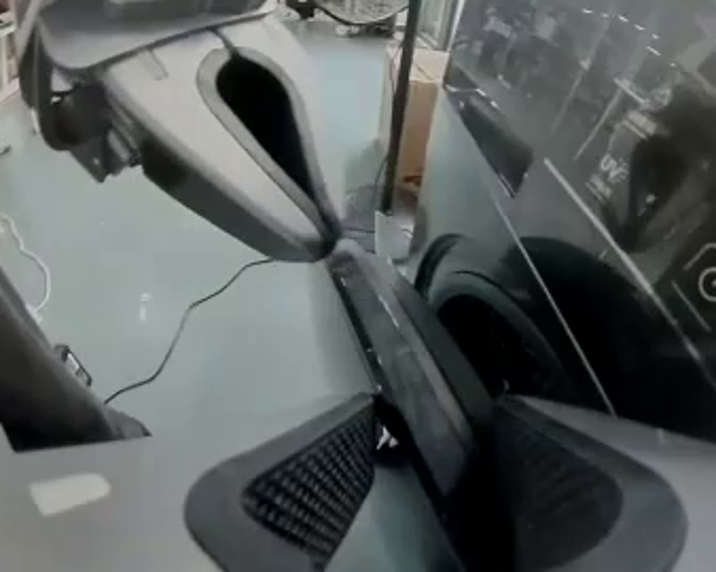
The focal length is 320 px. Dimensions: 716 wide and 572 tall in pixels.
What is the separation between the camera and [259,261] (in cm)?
105.6

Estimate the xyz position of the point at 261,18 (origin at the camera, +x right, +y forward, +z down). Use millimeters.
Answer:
(-49, 115, -116)

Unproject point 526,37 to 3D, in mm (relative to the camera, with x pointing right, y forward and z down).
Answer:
(90, 131, -141)

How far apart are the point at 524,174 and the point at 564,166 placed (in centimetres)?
3.3

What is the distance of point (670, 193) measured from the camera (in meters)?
0.068

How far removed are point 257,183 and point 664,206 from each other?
5.33 inches

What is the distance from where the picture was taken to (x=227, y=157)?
3.81 inches

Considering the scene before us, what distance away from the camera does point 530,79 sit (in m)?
0.134

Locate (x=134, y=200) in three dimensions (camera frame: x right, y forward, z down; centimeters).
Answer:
(-94.4, 122.5, -32.2)

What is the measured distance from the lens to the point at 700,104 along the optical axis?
0.165ft

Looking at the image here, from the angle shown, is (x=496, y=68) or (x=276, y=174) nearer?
(x=276, y=174)

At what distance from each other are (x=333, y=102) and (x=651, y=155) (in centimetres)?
213.0

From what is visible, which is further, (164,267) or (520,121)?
(164,267)

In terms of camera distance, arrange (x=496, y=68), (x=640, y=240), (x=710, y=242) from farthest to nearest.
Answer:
1. (x=496, y=68)
2. (x=640, y=240)
3. (x=710, y=242)

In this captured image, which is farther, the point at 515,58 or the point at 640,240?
the point at 515,58

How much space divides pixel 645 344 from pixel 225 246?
3.818 ft

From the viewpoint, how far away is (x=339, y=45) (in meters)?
2.750

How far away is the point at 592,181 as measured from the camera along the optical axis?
0.335 ft

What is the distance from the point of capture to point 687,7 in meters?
0.042

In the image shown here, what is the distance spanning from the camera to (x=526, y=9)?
125mm

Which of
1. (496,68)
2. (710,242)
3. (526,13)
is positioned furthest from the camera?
(496,68)

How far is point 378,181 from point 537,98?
4.110ft

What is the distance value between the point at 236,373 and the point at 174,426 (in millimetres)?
201
